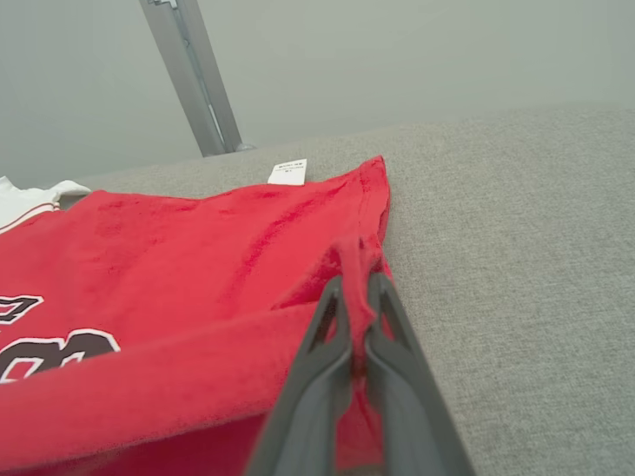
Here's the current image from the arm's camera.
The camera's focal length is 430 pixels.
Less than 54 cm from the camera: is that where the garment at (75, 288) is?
yes

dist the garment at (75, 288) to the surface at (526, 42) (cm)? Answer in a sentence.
The distance is about 67.0 cm.

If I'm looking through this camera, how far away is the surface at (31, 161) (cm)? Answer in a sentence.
Its depth is about 74.8 cm.

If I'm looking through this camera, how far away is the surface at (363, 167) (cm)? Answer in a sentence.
It's about 30.1 cm away.

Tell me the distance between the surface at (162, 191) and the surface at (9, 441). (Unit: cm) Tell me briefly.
Around 26.1 cm, point to point.

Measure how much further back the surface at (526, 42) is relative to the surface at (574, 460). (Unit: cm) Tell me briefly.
48.4 cm behind.

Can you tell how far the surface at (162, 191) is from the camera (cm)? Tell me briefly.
Looks like 36.0 cm.

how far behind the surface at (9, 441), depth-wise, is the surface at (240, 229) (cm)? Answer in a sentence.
The gap is 14.8 cm.

